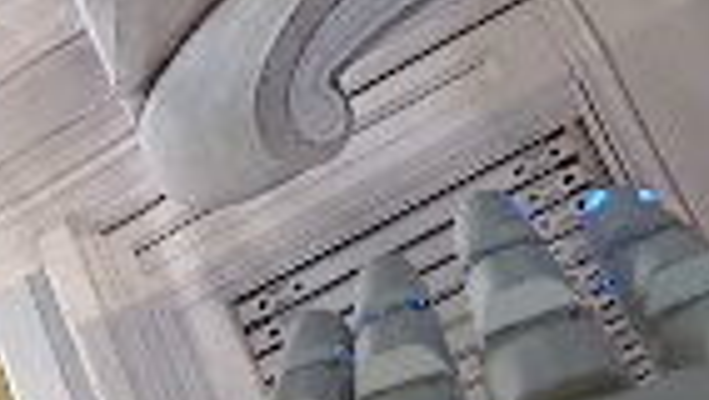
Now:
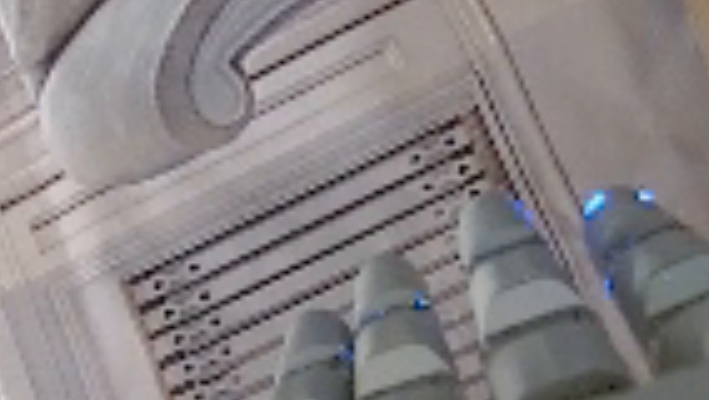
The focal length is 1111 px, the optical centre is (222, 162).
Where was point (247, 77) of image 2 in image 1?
[346, 94]
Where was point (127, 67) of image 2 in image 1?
[224, 89]
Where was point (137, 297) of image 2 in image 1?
[242, 317]
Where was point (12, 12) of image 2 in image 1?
[109, 38]
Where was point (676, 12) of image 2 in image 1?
out of view
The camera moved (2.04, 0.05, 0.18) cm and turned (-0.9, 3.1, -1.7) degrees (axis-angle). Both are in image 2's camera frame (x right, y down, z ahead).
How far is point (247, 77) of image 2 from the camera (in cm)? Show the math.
Match in image 1: (346, 94)
Lens distortion: small, but non-square pixels can throw off triangulation
Estimated depth: about 55.3 cm
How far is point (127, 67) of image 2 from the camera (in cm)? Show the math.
Match in image 1: (224, 89)
Lens distortion: small, but non-square pixels can throw off triangulation
Estimated depth: about 56.1 cm
